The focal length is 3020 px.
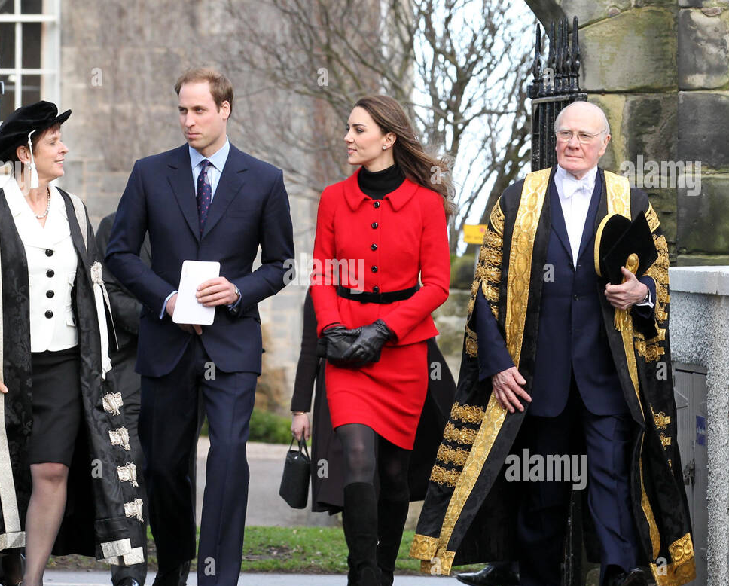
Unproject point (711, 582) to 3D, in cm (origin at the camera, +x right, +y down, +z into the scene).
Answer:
(142, 119, 1240)

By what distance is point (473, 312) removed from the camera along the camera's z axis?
39.6 feet

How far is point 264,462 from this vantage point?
108 feet

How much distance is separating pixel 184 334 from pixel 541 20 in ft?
12.7

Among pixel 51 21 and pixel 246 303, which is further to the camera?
pixel 51 21

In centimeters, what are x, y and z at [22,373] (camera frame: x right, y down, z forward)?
(-130, 31, 1148)

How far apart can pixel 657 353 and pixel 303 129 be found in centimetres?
2212

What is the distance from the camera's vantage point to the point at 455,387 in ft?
44.9

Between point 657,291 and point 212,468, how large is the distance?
187 centimetres

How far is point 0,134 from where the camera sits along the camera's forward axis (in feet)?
38.1

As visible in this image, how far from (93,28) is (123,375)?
79.4 ft

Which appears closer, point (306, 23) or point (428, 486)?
point (428, 486)

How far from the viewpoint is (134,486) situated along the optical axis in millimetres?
12055

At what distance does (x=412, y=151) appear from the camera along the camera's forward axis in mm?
12249

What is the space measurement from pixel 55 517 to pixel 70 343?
2.21ft

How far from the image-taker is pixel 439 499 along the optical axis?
1226cm

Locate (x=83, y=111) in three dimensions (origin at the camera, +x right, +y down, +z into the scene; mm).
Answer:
(-3599, -2327, 38656)

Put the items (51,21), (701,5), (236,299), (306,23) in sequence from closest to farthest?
(236,299)
(701,5)
(306,23)
(51,21)

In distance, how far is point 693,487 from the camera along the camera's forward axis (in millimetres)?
13039

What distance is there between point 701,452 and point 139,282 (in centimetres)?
264

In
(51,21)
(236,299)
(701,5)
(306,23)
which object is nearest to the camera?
(236,299)

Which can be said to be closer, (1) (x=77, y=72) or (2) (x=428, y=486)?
(2) (x=428, y=486)

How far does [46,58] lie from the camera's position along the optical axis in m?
38.2
